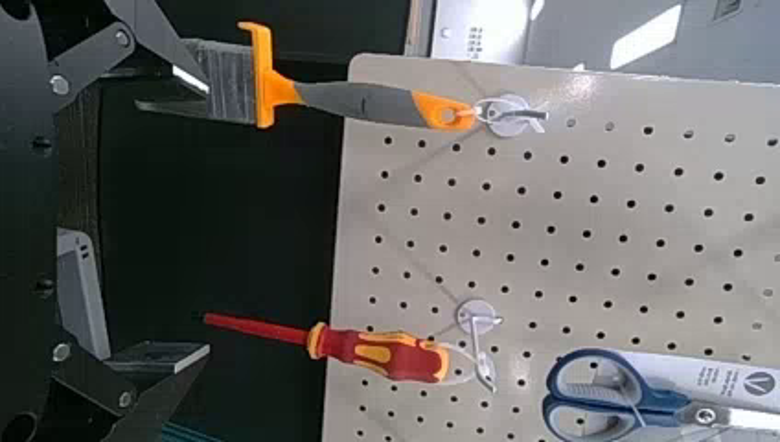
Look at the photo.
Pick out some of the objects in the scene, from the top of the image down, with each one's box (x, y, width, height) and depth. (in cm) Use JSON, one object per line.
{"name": "beige pegboard", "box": [324, 55, 456, 387], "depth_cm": 31.8}
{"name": "white pegboard hook", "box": [456, 300, 48, 94], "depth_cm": 34.8}
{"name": "red screwdriver", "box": [204, 313, 245, 70], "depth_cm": 27.0}
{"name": "blue scissors", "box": [543, 348, 237, 94], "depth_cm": 26.2}

